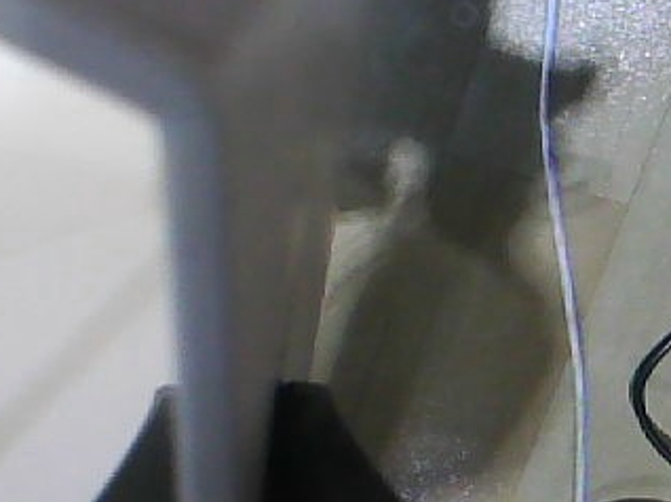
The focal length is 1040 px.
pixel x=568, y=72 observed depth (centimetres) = 67.6
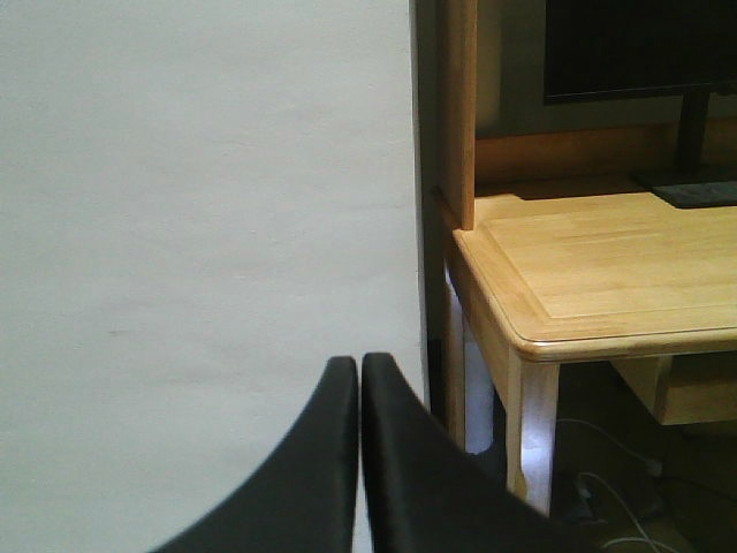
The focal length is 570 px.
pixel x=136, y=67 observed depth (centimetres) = 70.5
